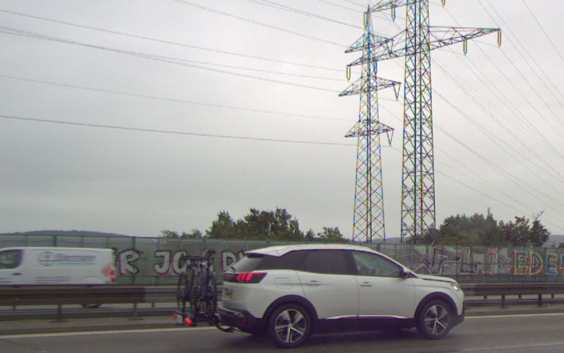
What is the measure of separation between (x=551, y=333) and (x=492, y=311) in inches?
160

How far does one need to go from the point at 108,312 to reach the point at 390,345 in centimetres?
407

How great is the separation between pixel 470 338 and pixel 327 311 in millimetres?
2603

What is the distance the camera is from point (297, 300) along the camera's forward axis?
9436mm

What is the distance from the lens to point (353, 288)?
9864 millimetres

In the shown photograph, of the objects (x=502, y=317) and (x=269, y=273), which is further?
(x=502, y=317)

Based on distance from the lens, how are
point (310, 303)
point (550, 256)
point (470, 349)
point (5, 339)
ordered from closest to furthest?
1. point (470, 349)
2. point (310, 303)
3. point (5, 339)
4. point (550, 256)

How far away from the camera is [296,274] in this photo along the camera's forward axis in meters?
9.62

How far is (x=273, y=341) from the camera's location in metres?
9.75

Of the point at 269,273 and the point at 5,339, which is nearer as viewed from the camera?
the point at 269,273

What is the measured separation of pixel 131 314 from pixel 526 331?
6870mm

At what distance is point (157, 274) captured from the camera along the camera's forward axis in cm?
894

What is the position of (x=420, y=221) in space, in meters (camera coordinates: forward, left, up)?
(63.17, -14.71, -4.46)

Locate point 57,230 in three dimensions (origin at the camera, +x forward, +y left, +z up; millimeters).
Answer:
(31561, 10492, -2629)

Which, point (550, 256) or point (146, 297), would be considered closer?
point (146, 297)

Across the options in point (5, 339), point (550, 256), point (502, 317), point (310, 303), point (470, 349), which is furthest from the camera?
point (550, 256)

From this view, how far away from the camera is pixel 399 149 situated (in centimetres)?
6578

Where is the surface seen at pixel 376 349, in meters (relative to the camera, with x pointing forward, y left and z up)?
(8.93, -1.43, -2.52)

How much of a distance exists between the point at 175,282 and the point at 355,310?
2.83 meters

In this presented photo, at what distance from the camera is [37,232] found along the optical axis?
31275 millimetres

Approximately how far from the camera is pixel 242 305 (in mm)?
9169

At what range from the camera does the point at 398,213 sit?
213 ft

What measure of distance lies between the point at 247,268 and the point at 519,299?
10.0 m
